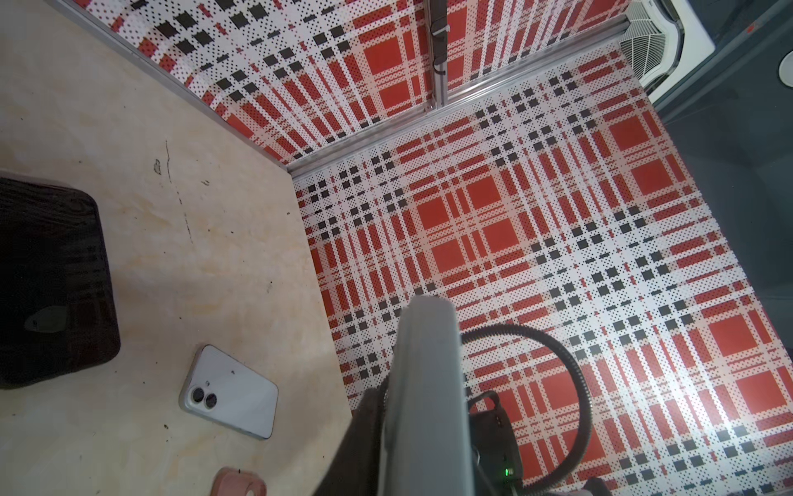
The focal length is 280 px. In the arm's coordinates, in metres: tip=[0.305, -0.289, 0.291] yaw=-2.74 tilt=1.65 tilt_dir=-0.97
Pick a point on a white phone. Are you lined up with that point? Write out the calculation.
White phone: at (230, 393)
Where the gripper would land, going straight down: left of the picture
Offset right in the picture ≈ 0.087 m
Offset up in the picture ≈ 0.218 m
Picture right, in the arm's axes = (cos(yaw), sin(yaw)) = (cos(-2.74), sin(-2.74)) = (-0.920, -0.391)
Picture up, in the arm's axes = (-sin(yaw), cos(yaw)) = (0.391, -0.920)
Move = offset right × picture right + offset up × picture up = 0.087 × (-0.920, -0.391) + 0.218 × (0.391, -0.920) = (0.005, -0.235) m
Target = tip + move = (0.305, -0.289) + (0.005, -0.235) = (0.310, -0.524) m
Distance to move = √(0.005² + (-0.235)²) = 0.235 m
Lined up (within 0.02 m)? 0.235 ≥ 0.02, so no
